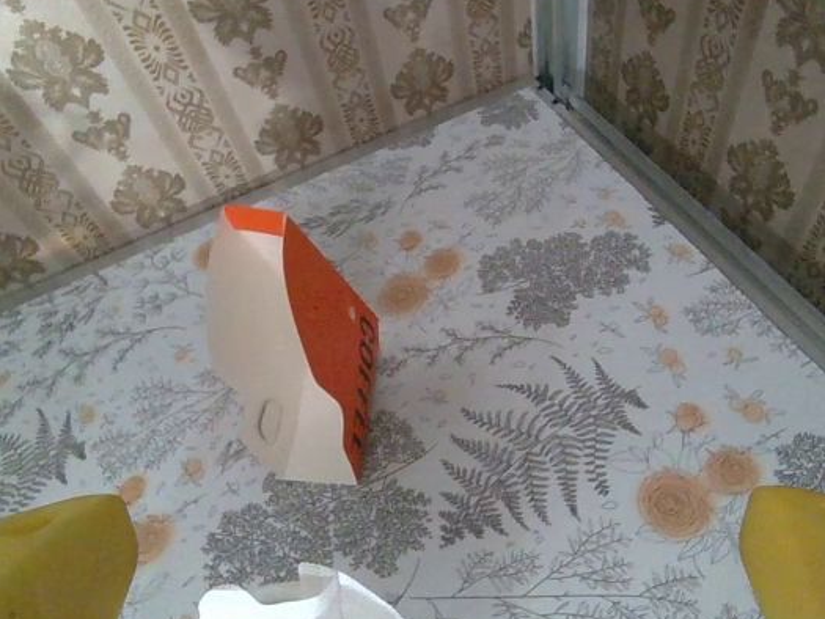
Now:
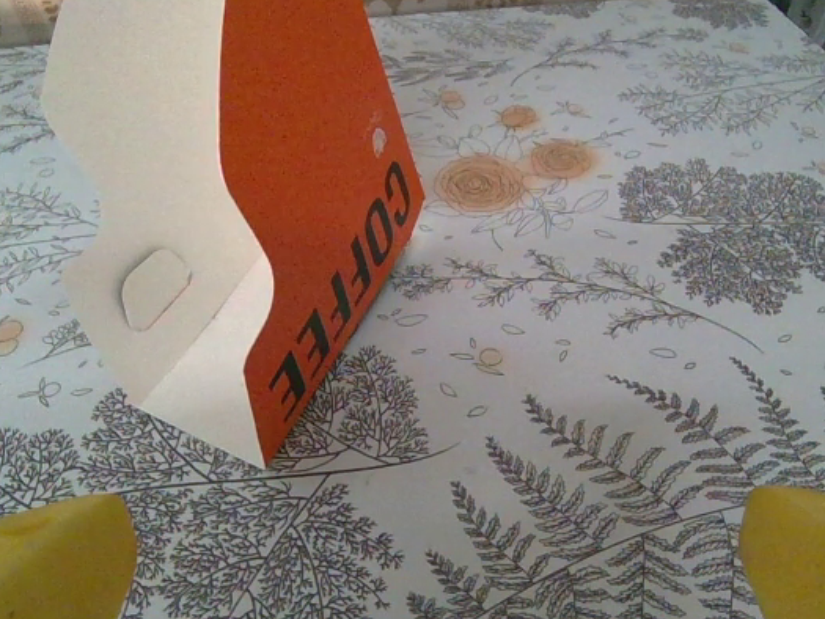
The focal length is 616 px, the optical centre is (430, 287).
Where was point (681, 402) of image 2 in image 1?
[531, 387]
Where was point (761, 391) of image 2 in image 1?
[565, 369]
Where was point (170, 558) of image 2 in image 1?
[333, 536]
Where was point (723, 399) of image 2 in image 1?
[549, 379]
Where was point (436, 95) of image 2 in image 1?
[357, 238]
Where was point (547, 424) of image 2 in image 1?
[474, 419]
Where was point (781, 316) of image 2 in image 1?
[570, 325]
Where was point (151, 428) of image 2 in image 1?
[295, 486]
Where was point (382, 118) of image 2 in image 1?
[350, 301]
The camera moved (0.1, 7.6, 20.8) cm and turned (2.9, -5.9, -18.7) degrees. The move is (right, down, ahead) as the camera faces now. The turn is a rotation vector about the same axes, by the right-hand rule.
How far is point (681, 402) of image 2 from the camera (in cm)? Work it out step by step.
In image 1: (531, 387)
Lens distortion: small
Corrected for the turn = (531, 387) rotated by (-2.9, 5.9, 18.7) degrees = (554, 460)
Disparity in x = 554 − 681 = -127 px
Pixels from centre = 554 − 430 = 124 px
Depth = (focal length × move right − pixels from centre × move ahead) / disparity = (616 × 0.1 − 124 × 20.8) / (-127) = (61.6 − 2579.2) / (-127) = -2517.6 / (-127) = 19.8 cm
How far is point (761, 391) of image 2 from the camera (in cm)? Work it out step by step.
In image 1: (565, 369)
Lens distortion: small
Corrected for the turn = (565, 369) rotated by (-2.9, 5.9, 18.7) degrees = (594, 454)
Disparity in x = 594 − 761 = -167 px
Pixels from centre = 594 − 430 = 164 px
Depth = (focal length × move right − pixels from centre × move ahead) / disparity = (616 × 0.1 − 164 × 20.8) / (-167) = (61.6 − 3411.2) / (-167) = -3349.6 / (-167) = 20.1 cm
